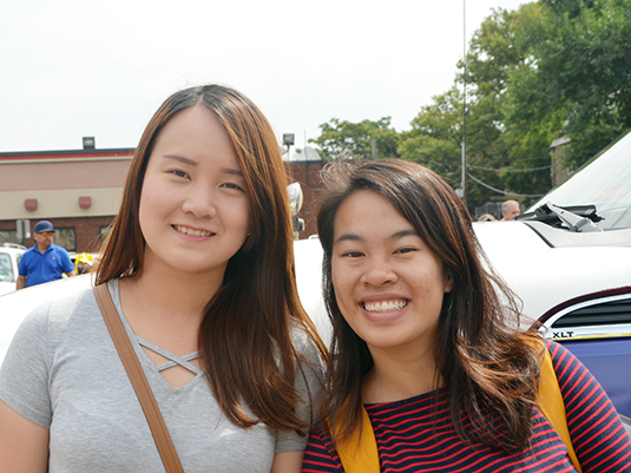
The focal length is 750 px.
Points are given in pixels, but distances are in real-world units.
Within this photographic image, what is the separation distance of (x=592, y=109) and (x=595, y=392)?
24.2 meters

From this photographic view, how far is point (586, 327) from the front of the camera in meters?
2.01

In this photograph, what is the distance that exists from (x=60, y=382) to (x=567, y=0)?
28.4 metres

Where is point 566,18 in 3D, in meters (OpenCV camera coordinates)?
(8.08, -7.02, 24.71)

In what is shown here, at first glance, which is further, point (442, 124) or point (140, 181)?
point (442, 124)

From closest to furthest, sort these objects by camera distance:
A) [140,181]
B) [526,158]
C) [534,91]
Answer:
1. [140,181]
2. [534,91]
3. [526,158]

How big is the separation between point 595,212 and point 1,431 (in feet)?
6.82

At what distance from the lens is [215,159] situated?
1.70m

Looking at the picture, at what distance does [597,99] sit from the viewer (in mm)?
23791

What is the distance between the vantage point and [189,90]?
1.79 metres

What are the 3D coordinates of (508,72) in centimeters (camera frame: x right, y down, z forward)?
(724, -614, 2861)

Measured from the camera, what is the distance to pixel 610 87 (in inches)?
935

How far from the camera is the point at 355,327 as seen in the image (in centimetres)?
171

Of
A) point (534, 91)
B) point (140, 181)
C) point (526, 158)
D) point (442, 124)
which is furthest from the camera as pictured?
point (442, 124)

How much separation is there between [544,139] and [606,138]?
1315cm

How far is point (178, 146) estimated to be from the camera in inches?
66.8

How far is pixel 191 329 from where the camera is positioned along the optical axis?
1.70 meters

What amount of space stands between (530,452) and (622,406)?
0.50 metres

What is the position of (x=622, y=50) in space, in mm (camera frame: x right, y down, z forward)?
(9125, -5543, 22900)

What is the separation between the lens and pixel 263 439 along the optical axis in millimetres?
1589

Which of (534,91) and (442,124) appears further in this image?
(442,124)

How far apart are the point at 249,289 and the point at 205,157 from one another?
35 centimetres

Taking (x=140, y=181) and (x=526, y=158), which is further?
(x=526, y=158)
